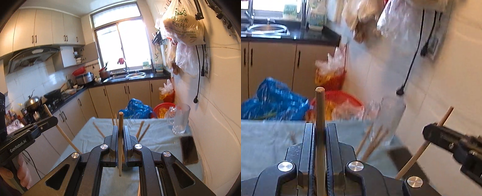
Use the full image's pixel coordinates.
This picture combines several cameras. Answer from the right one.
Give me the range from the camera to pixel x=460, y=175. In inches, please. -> 22.1 in
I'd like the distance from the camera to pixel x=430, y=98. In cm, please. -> 70.6 cm
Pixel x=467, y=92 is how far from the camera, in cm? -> 55.9 cm
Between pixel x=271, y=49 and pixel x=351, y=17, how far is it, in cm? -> 64.8 cm
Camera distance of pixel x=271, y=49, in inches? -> 49.2 in
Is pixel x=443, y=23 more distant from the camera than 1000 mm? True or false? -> False
